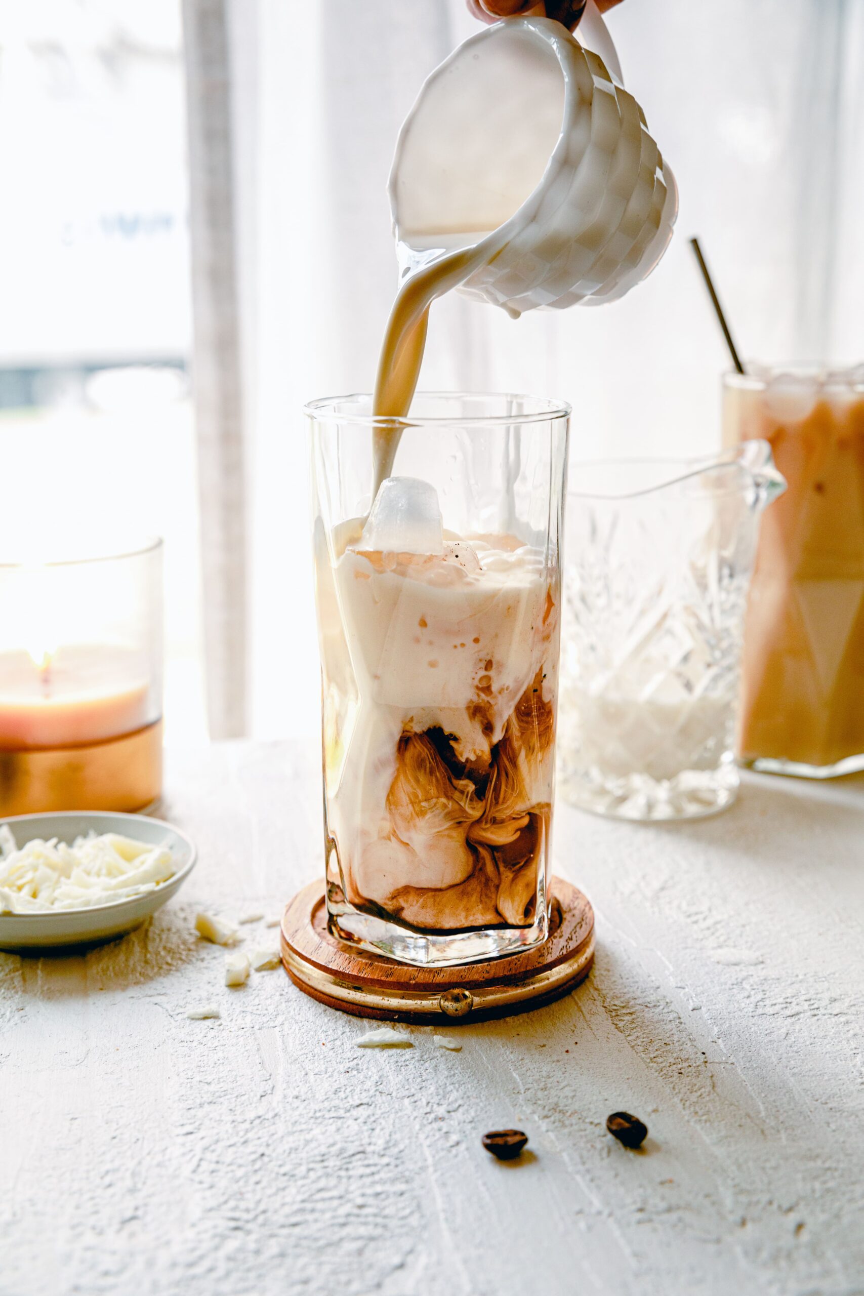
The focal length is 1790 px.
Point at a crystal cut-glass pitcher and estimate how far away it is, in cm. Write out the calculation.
Location: (658, 630)
Endpoints: (635, 817), (679, 461)
Span in the image = sqrt((679 - 635)^2 + (817 - 461)^2) = 359 px
True span ≈ 12.4 cm
Depth = focal length * true span / span in the image = 1790 * 12.4 / 359 = 61.8 cm
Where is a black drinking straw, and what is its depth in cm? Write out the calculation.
Location: (716, 305)
Endpoints: (693, 239), (741, 372)
Span in the image = sqrt((741 - 693)^2 + (372 - 239)^2) = 141 px
True span ≈ 5.0 cm
Depth = focal length * true span / span in the image = 1790 * 5.0 / 141 = 63.5 cm
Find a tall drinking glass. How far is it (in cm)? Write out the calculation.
Location: (438, 670)
Endpoints: (438, 962), (442, 394)
Span in the image = sqrt((442 - 438)^2 + (962 - 394)^2) = 568 px
True span ≈ 15.0 cm
Depth = focal length * true span / span in the image = 1790 * 15.0 / 568 = 47.3 cm
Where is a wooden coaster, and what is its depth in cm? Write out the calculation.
Location: (437, 986)
Endpoints: (286, 968), (589, 966)
Span in the image = sqrt((589 - 286)^2 + (968 - 966)^2) = 303 px
True span ≈ 8.2 cm
Depth = focal length * true span / span in the image = 1790 * 8.2 / 303 = 48.4 cm
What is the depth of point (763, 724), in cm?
66.3
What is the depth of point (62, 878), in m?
0.518
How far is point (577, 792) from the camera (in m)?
0.628
